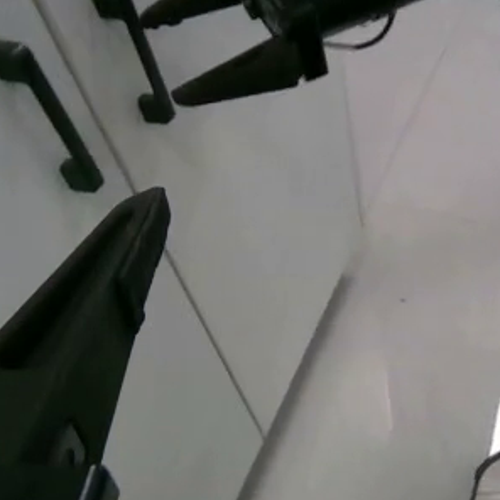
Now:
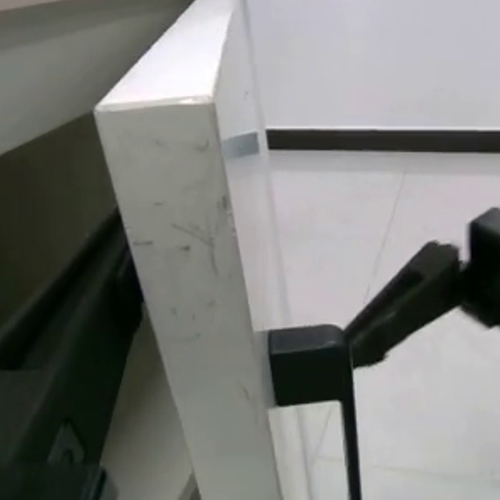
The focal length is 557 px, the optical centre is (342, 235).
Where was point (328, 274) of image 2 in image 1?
[416, 53]
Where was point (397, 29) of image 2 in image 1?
out of view
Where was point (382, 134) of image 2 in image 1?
out of view
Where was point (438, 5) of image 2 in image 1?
out of view
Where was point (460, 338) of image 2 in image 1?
out of view
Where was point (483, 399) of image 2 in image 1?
out of view
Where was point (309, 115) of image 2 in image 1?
out of view
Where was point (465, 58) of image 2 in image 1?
out of view
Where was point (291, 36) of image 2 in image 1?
out of view
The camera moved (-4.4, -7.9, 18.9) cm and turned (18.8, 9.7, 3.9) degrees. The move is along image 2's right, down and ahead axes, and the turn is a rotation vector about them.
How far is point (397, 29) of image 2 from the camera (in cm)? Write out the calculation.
Same point in image 1: out of view, so can't triangulate
Depth ≈ 168.2 cm
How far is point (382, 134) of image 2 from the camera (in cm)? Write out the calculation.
Same point in image 1: out of view, so can't triangulate
Depth ≈ 177.2 cm
